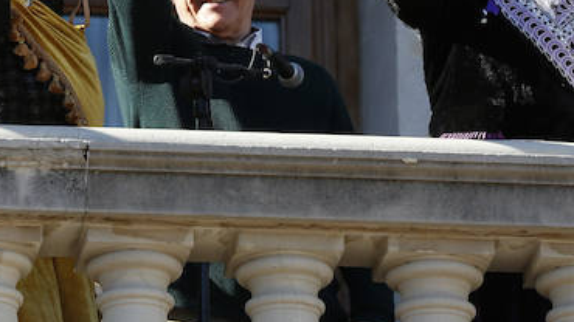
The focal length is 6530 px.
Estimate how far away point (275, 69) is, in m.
13.227
